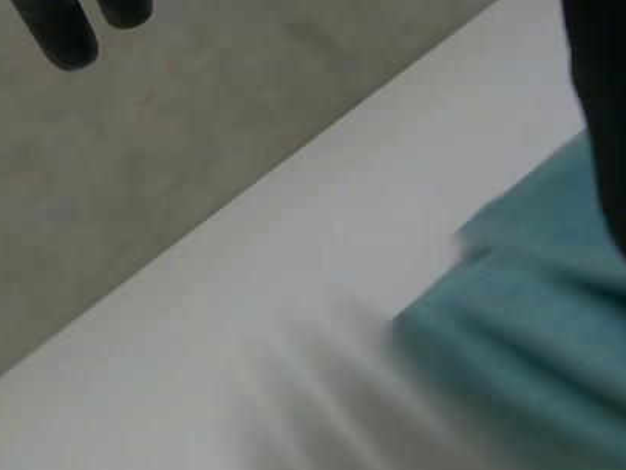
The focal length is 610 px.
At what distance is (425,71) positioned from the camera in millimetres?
657

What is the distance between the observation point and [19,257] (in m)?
0.617

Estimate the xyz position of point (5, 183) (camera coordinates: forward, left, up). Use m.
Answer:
(0.598, 0.307, 0.052)

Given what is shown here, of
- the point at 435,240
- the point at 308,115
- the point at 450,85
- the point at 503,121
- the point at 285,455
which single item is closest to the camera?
the point at 285,455

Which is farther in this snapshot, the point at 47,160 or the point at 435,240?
the point at 47,160

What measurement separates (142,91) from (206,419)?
394mm

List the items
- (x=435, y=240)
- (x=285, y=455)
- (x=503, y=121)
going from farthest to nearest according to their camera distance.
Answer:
(x=503, y=121), (x=435, y=240), (x=285, y=455)

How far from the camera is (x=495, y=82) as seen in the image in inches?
20.12

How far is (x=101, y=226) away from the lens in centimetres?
63.9

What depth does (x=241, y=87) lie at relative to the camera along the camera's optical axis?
65.9cm

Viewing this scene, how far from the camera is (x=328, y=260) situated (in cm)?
42.4

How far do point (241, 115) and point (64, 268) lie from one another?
0.818 feet

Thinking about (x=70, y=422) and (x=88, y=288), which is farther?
(x=88, y=288)

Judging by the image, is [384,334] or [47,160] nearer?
[384,334]

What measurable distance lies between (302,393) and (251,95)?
0.424 metres

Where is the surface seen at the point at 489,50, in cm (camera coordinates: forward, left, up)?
(59.3, -17.5, 18.3)

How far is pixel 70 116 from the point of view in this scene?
1.985 feet

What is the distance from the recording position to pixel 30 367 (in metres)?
0.605

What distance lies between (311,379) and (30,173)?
42.4cm

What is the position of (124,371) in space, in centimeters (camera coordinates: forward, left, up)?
(46.4, 14.3, -10.4)

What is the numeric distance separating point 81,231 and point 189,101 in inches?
7.00

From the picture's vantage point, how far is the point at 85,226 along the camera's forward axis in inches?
24.93

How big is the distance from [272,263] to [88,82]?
0.966ft
